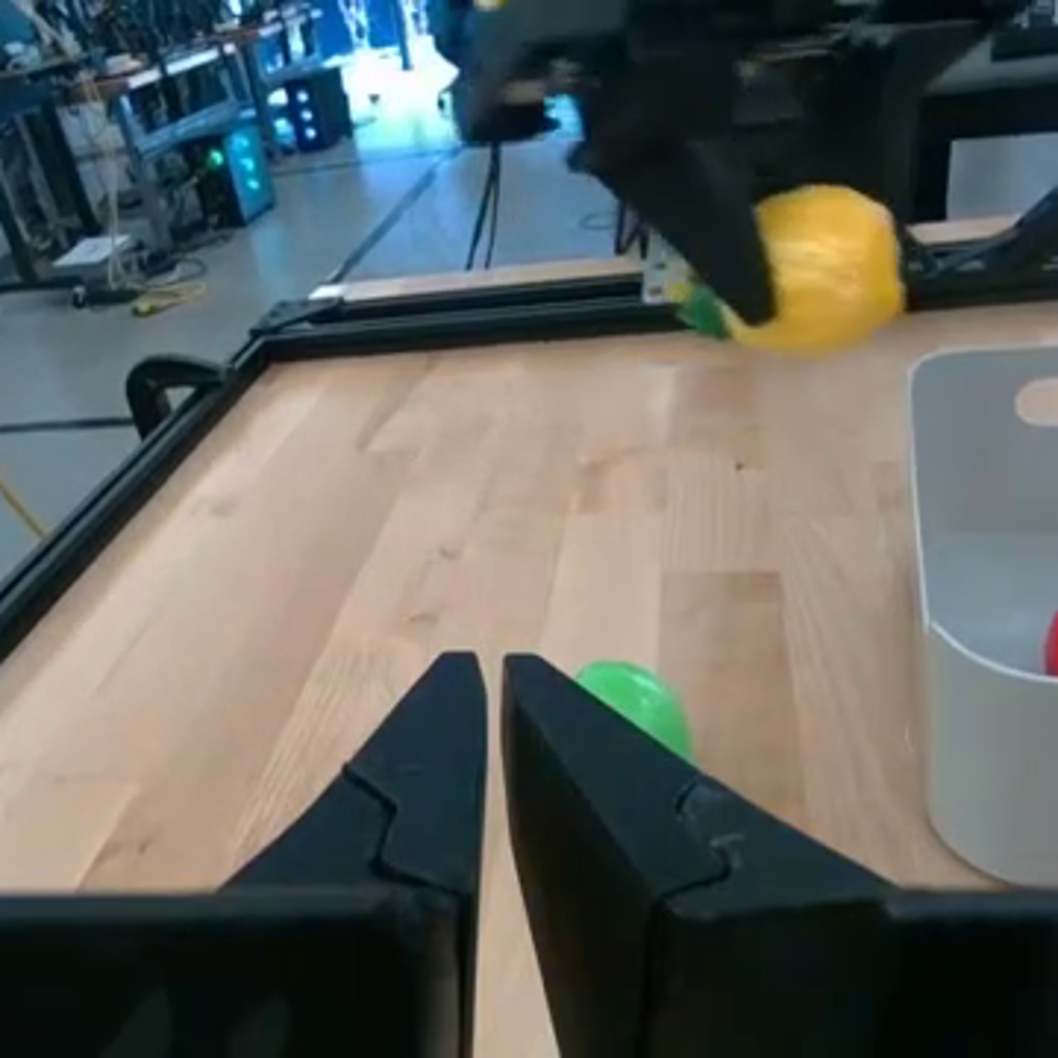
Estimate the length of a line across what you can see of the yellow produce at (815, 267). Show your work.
Physical size ≈ 4.5 cm
Opposite edges: (815, 186), (815, 351)
Apparent size = 351 − 186 = 165 px
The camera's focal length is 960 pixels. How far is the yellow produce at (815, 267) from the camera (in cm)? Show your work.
Depth = focal length × physical size / apparent size = 960 × 4.5 / 165 = 26.2 cm
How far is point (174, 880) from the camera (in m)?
0.32
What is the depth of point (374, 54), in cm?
551.1
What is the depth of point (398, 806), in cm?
6.9
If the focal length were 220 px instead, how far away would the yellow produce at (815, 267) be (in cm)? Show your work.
Depth = focal length × physical size / apparent size = 220 × 4.5 / 165 = 6.0 cm
